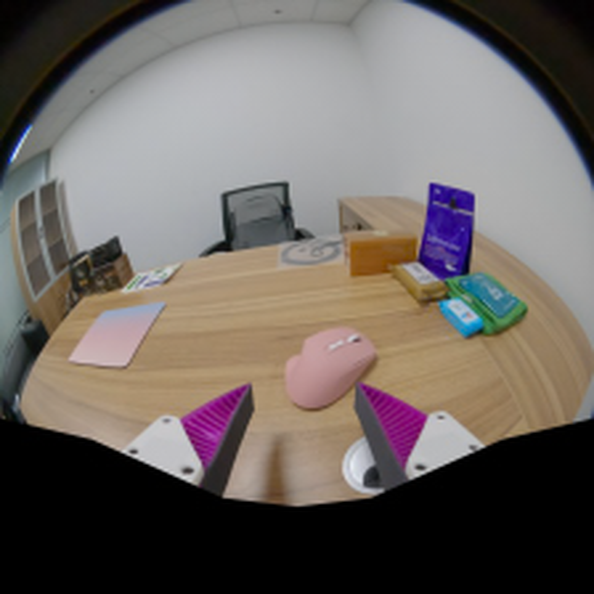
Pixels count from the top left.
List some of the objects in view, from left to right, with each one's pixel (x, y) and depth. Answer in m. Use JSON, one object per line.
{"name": "pink and blue mousepad", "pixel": [115, 338], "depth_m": 0.375}
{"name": "black office chair", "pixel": [258, 216], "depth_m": 1.205}
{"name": "pink computer mouse", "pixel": [330, 361], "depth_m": 0.239}
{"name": "orange box", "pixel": [367, 253], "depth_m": 0.442}
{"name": "brown snack package", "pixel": [415, 277], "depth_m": 0.373}
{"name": "purple pouch bag", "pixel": [446, 245], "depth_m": 0.390}
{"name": "blue small packet", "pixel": [457, 311], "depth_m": 0.296}

